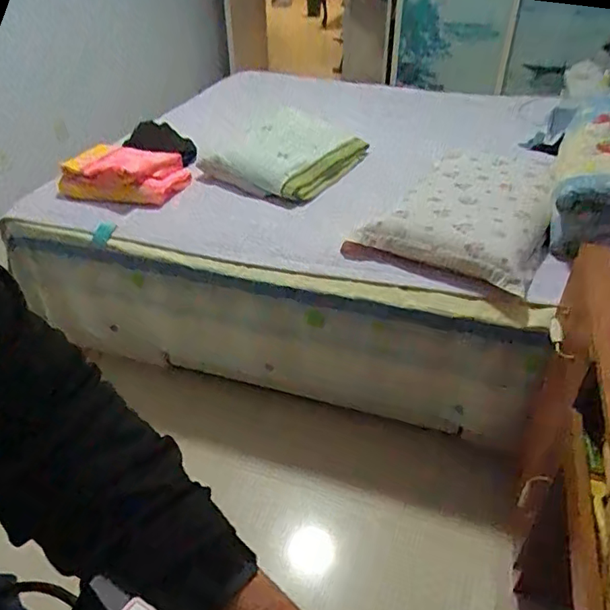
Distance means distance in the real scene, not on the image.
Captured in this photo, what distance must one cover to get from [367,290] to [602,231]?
1.784 feet

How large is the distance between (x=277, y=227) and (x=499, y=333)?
0.63 m

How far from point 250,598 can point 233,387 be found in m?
1.32

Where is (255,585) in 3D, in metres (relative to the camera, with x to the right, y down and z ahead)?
(-0.027, 0.152, 0.285)

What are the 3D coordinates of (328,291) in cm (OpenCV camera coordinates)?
(5.6, -3.2, 127.4)

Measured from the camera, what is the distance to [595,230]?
1.21m

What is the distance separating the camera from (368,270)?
126.1 centimetres

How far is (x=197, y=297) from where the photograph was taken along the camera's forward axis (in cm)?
142.1

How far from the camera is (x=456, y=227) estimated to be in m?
1.22

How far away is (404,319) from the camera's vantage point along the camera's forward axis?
1228mm

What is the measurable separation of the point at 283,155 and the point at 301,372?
634 mm

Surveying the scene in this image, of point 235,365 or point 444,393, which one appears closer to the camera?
point 444,393

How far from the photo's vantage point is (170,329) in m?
1.49

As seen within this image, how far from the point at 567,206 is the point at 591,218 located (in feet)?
0.18

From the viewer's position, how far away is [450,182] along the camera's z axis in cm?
136.9

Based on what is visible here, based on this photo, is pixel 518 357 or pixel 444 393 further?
pixel 444 393

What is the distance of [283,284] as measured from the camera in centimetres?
129.2

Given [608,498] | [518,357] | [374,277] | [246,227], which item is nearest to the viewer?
[608,498]

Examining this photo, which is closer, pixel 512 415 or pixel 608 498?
pixel 608 498

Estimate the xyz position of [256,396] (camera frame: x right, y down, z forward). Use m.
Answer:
(-0.144, 0.273, 1.572)

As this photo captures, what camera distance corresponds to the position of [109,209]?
1.51 metres

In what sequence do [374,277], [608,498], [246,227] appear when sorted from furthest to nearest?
1. [246,227]
2. [374,277]
3. [608,498]

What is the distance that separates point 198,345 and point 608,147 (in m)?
1.15
